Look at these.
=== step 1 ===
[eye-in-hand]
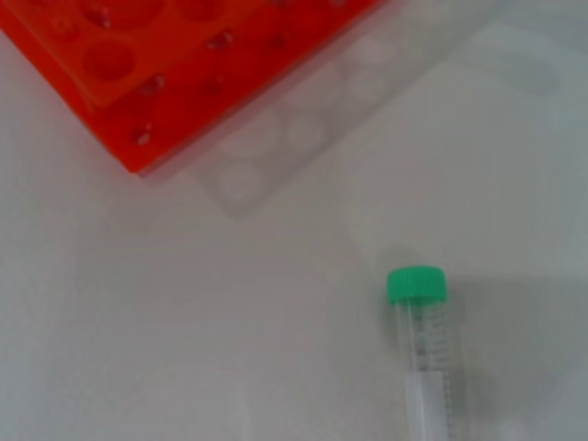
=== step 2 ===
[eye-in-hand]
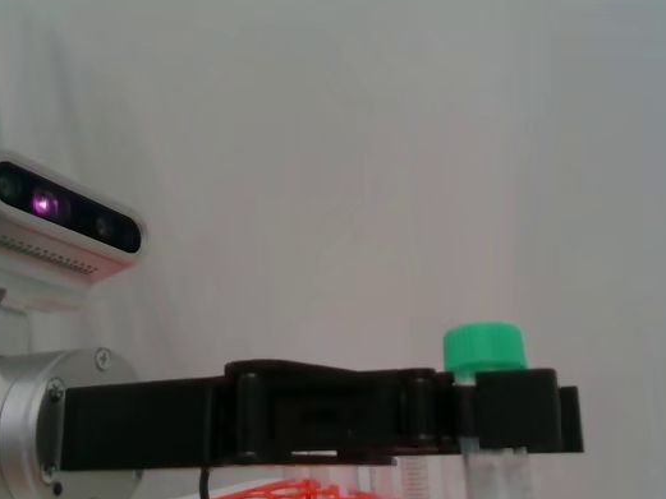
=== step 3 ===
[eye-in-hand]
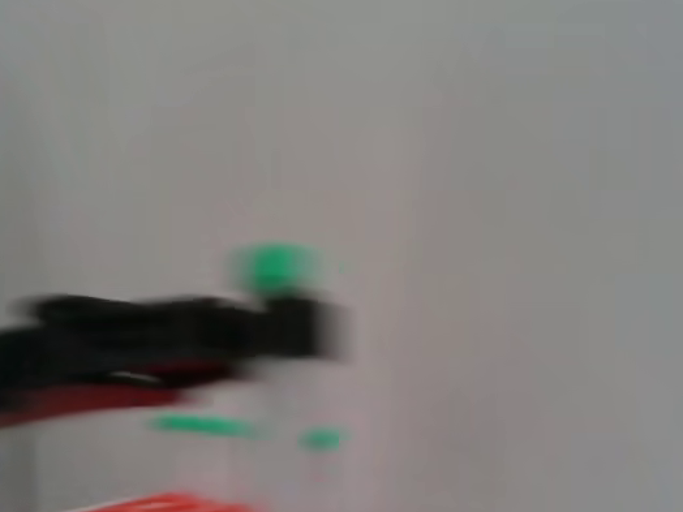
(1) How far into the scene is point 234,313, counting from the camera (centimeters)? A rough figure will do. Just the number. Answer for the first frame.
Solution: 23
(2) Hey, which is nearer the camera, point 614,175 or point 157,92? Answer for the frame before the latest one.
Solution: point 614,175
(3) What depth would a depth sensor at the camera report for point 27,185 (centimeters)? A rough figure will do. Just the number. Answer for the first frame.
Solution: 25
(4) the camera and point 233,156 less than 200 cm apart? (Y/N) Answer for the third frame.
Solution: Y
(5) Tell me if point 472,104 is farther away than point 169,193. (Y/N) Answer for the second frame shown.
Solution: N
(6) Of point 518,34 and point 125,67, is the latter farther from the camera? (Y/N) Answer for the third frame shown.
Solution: Y
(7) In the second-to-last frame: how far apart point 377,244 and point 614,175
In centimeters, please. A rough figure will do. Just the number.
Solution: 25
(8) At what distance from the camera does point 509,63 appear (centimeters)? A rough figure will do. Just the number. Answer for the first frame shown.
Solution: 29
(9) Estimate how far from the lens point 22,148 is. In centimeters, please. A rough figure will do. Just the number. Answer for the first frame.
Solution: 25
